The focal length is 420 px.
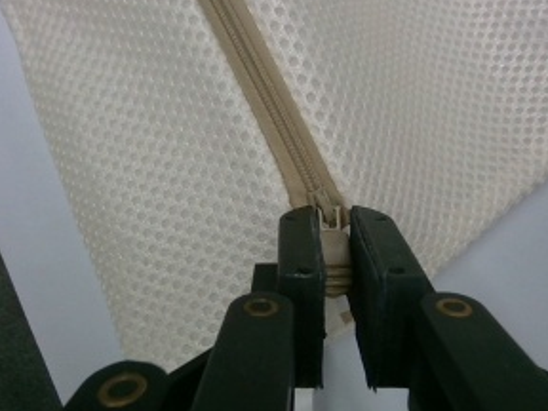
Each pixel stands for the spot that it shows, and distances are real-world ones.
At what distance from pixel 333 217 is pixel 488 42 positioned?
0.306ft

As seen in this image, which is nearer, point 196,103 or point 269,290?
point 269,290

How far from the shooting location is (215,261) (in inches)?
4.17

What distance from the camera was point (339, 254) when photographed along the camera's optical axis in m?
0.093

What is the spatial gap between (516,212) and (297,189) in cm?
8.2

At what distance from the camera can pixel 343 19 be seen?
12.4 centimetres

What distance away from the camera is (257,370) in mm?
57

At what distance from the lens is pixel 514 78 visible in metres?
0.136

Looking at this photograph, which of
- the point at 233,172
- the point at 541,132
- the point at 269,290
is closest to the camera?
the point at 269,290

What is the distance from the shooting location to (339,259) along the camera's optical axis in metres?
0.093

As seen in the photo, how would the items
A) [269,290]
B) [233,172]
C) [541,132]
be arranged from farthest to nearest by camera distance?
[541,132] > [233,172] > [269,290]

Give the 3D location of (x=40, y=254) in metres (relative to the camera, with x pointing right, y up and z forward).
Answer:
(-0.076, -0.016, 0.139)

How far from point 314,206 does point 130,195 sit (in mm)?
51

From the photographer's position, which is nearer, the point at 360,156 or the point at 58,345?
the point at 360,156

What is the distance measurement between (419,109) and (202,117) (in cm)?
6.7

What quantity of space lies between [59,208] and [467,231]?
0.406 feet

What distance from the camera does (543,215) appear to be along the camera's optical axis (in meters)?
0.136

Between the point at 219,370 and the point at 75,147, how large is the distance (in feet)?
0.286

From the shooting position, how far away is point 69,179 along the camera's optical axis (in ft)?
0.397

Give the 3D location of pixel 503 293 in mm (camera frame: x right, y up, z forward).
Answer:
(75, -29, 130)

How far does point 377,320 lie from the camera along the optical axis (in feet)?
0.242

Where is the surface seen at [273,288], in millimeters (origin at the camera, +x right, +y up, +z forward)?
(0, -16, 80)
